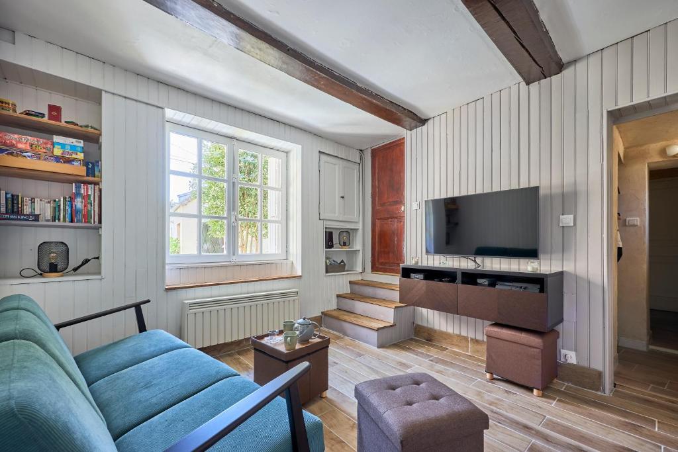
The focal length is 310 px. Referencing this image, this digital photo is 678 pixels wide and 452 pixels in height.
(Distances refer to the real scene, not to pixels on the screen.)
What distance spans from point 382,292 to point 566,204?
7.21ft

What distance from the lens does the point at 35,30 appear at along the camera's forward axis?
2137 millimetres

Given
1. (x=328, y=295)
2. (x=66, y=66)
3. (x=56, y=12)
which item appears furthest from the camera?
(x=328, y=295)

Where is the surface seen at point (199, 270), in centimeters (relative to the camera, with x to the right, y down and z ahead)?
(-147, 47, 321)

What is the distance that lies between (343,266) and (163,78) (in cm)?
313

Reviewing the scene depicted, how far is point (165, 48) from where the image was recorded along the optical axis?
2.32 metres

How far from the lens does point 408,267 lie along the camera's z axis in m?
3.30

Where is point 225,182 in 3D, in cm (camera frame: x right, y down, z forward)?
(-129, -50, 348)

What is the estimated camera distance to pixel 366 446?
1490 mm

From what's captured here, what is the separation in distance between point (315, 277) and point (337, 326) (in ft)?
2.23

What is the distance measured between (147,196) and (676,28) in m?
4.17

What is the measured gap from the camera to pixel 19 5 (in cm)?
191

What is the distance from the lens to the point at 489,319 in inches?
99.9

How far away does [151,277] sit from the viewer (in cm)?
276

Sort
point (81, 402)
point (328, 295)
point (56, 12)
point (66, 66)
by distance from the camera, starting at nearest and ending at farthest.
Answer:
point (81, 402) < point (56, 12) < point (66, 66) < point (328, 295)

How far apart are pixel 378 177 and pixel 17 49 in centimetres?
369

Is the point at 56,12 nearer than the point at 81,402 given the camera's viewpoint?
No

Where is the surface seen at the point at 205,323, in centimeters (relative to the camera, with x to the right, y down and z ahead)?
(-130, 95, 297)

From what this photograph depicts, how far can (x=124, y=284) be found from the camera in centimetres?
261

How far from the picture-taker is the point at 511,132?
2.84 meters

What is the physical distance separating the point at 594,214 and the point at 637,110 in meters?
0.85

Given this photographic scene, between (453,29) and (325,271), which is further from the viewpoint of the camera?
(325,271)

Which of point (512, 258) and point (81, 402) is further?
point (512, 258)
